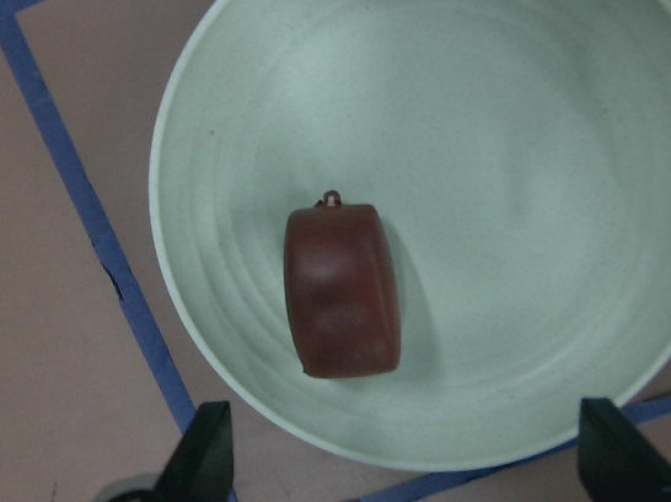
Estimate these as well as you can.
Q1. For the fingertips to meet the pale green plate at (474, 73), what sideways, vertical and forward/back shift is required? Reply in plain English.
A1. Measured from the fingertips in the gripper frame, the pale green plate at (474, 73) lies 31 millimeters to the right, 102 millimeters up and 59 millimeters forward.

